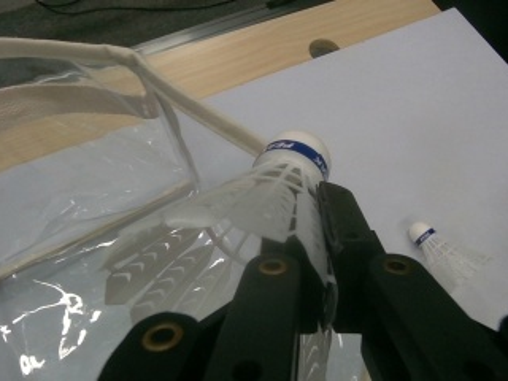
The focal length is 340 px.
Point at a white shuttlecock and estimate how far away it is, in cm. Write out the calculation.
Location: (456, 262)
Endpoints: (417, 222), (471, 276)
Size in pixels = √((471 − 417)² + (276 − 222)²) = 76 px
Actual size ≈ 7.5 cm
Distance from the camera = focal length × actual size / size in pixels = 340 × 7.5 / 76 = 33.6 cm
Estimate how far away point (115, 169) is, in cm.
36.4
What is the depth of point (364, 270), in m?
0.08
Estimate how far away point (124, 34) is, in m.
1.25
